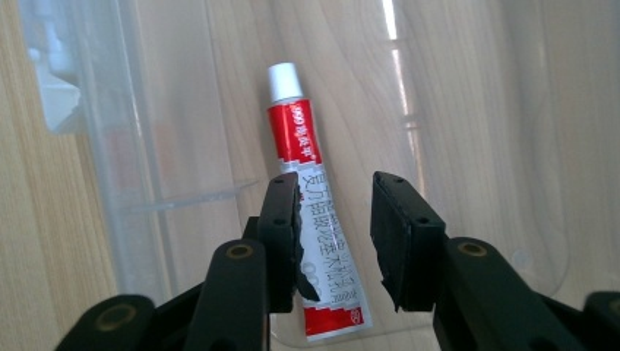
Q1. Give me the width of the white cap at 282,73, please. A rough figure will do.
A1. The breadth of the white cap at 282,73 is about 1 cm.

